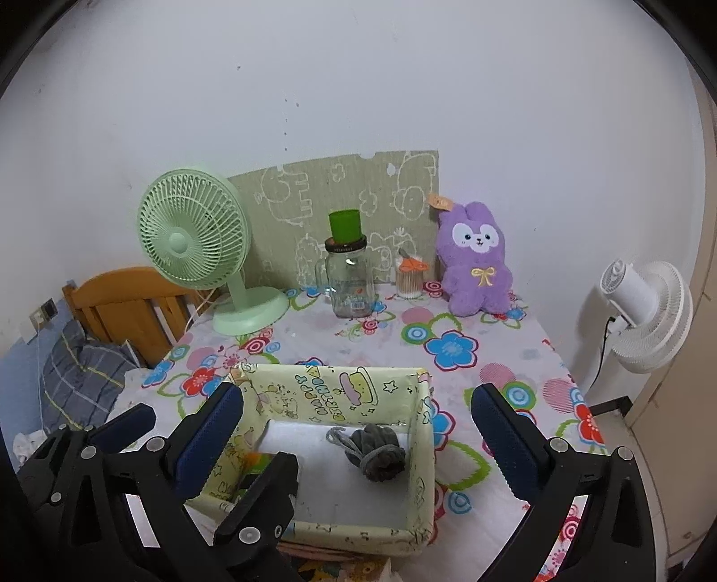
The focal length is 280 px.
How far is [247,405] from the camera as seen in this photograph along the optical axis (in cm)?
26.6

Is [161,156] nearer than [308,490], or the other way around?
[308,490]

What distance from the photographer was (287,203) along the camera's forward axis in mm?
545

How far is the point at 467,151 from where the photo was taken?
45.2 centimetres

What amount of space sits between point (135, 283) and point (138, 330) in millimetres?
209

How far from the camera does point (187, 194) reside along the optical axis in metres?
0.323

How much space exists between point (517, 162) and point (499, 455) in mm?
581

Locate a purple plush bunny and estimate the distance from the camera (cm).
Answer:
(477, 259), 44.2 cm

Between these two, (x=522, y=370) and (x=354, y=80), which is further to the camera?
(x=354, y=80)

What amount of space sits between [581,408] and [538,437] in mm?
311

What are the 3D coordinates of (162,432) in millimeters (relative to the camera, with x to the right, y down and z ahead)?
(-279, 181, 295)

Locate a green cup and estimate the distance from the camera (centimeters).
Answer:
[345, 226], 42.8 centimeters

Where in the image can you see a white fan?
[645,309]

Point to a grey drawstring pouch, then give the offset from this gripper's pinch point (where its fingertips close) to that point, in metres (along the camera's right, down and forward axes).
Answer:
[380, 452], offset (0.021, 0.095, 0.095)

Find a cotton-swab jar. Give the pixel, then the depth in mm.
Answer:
(410, 282), 524 mm

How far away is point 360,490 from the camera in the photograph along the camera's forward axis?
22.5 centimetres

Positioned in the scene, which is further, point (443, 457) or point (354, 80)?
point (354, 80)

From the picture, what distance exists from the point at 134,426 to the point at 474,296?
479 millimetres

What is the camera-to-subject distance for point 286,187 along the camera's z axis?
52.8 cm

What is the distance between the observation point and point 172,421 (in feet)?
1.032

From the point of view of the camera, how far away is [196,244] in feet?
1.183

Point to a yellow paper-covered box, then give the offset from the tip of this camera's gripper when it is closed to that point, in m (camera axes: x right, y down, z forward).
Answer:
(421, 452), offset (0.045, 0.066, 0.043)

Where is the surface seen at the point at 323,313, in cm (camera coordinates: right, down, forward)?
(-6.3, 1.3, 53.1)
